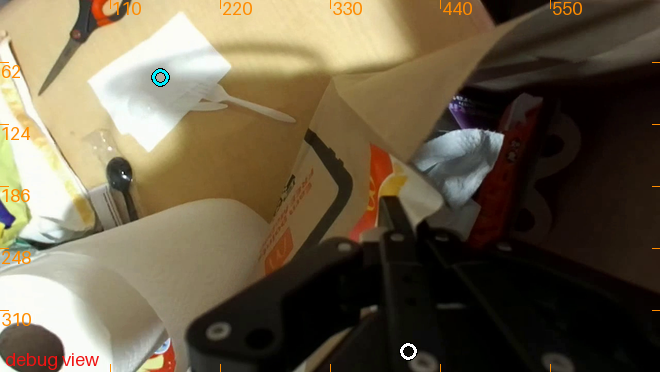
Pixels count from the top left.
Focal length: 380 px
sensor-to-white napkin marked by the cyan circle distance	51.8 centimetres
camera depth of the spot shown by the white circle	7.2 centimetres
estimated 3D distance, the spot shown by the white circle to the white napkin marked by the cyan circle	54.2 centimetres
